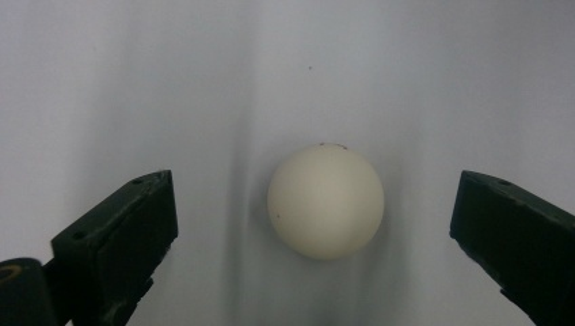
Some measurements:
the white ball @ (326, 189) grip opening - 3.8 cm
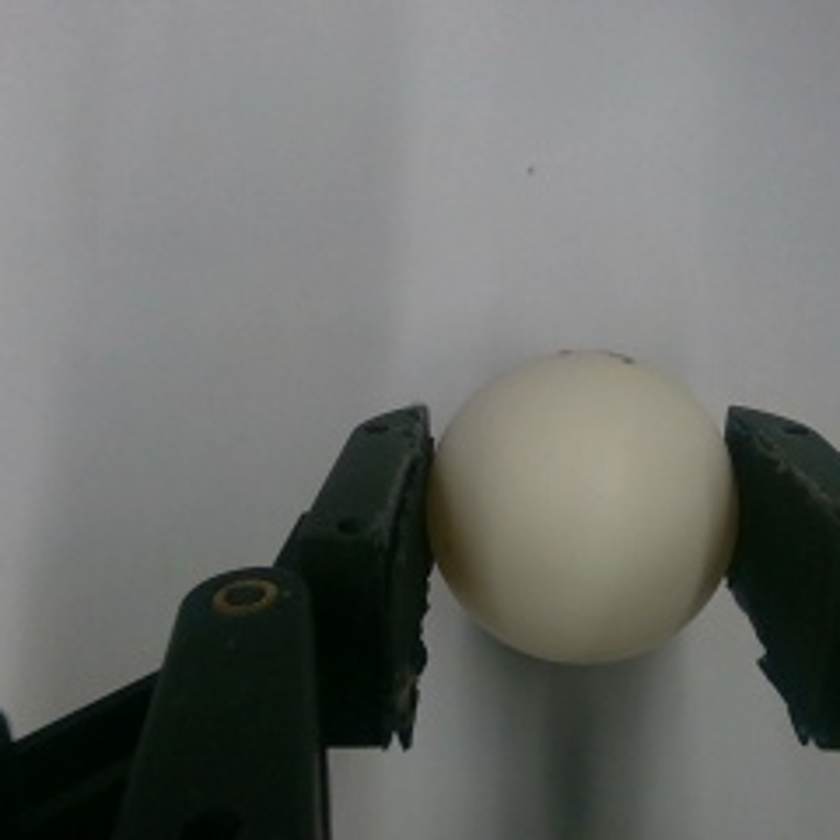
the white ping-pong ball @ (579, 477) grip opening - 3.3 cm
